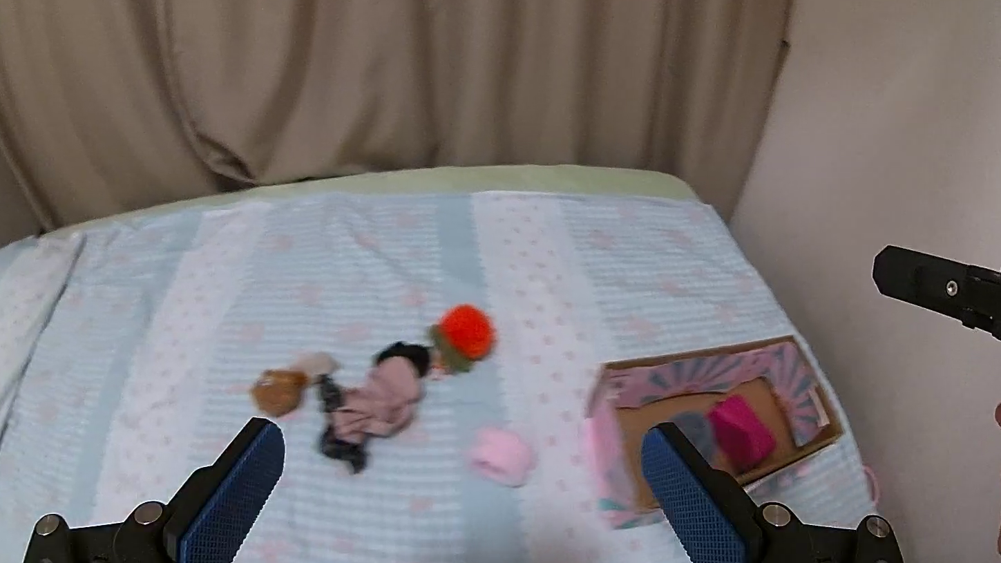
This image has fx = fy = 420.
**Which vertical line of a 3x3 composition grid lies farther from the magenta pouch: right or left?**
left

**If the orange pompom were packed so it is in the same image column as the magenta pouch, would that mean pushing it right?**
yes

